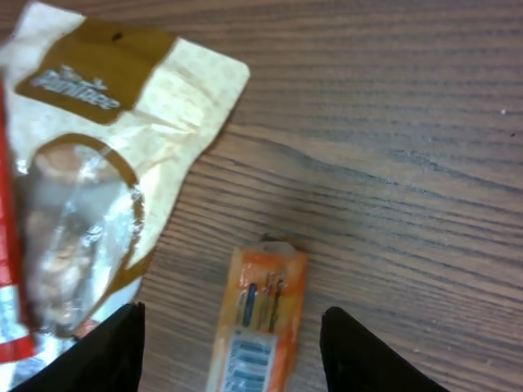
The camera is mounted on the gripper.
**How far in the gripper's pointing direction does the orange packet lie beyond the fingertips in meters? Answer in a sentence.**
The orange packet is 0.014 m ahead.

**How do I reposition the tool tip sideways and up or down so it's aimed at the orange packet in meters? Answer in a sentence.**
Move the gripper 0.006 m to the right and 0.027 m down.

